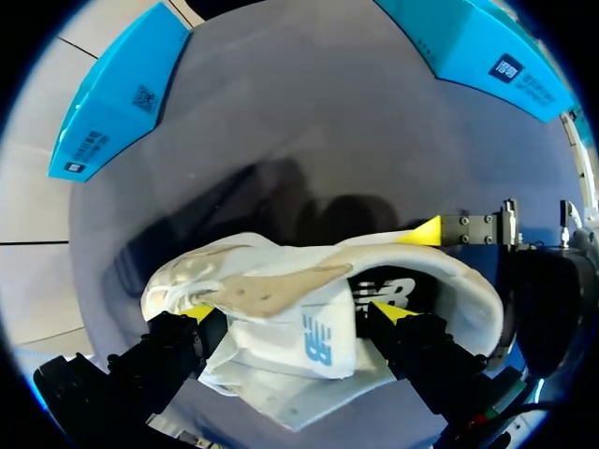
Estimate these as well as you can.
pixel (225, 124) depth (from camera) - 19.6 cm
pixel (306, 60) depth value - 18.0 cm
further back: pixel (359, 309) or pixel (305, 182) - Pixel (305, 182)
